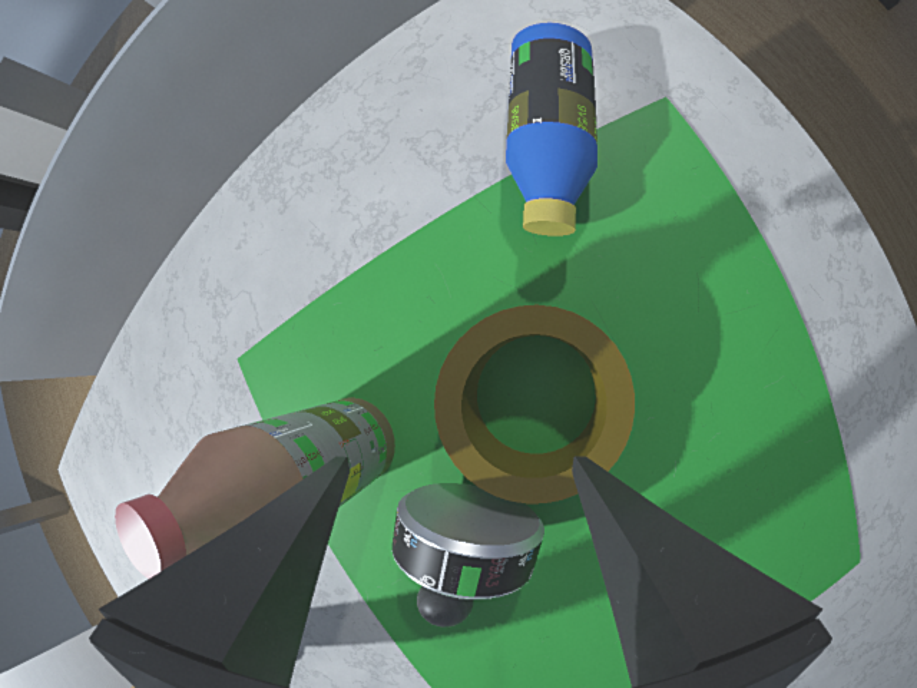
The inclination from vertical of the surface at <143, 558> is 90 degrees.
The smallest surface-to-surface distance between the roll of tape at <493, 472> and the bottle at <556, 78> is 5cm.
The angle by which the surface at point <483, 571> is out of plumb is 68 degrees.
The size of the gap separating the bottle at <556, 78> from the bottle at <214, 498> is 15cm.
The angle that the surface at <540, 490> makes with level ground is 0 degrees.
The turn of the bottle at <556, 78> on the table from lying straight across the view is 85 degrees.
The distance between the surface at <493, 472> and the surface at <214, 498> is 14cm.
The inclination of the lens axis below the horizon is 77 degrees.
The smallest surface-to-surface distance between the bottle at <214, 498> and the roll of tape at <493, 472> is 5cm.
